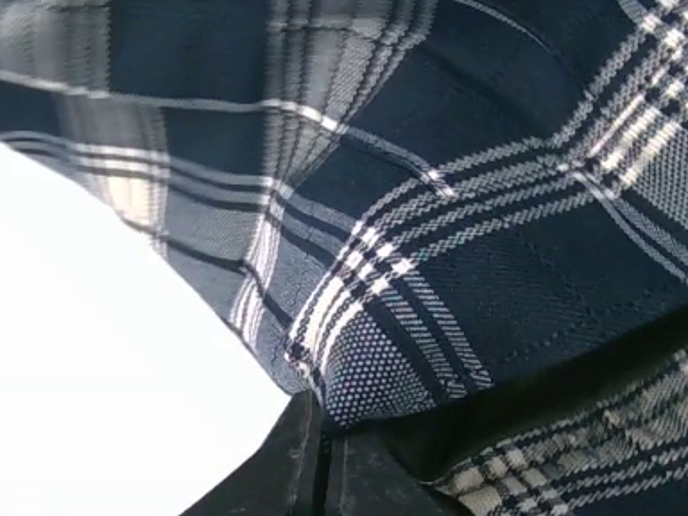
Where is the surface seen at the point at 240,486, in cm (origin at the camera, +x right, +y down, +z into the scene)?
(-1.4, 3.0, 9.1)

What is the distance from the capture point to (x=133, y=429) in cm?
31.3

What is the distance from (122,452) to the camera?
31.6 cm

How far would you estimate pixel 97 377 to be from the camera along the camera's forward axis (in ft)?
1.041

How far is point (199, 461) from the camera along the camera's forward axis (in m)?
0.301

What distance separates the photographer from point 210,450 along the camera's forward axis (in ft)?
0.980

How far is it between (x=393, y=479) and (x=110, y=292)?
246 mm

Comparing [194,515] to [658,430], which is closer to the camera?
[194,515]

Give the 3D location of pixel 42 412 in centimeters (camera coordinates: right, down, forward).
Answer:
(-14.4, 7.4, 33.1)

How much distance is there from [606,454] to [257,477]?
0.269 ft

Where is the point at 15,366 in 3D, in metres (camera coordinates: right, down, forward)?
(-0.157, 0.052, 0.334)

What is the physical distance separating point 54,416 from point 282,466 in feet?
0.880

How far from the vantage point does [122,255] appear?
0.307 metres

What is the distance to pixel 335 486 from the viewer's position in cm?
9.1

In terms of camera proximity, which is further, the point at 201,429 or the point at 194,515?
the point at 201,429

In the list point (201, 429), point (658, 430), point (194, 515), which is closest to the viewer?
point (194, 515)

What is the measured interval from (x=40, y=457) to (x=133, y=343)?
84 mm

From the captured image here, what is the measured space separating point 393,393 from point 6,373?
27.6cm

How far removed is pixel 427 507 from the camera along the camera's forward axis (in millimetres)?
83

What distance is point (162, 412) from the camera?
0.306 m

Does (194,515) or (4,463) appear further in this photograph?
(4,463)

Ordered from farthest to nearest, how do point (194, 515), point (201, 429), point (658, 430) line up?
point (201, 429), point (658, 430), point (194, 515)

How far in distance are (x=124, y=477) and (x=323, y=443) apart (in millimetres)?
239
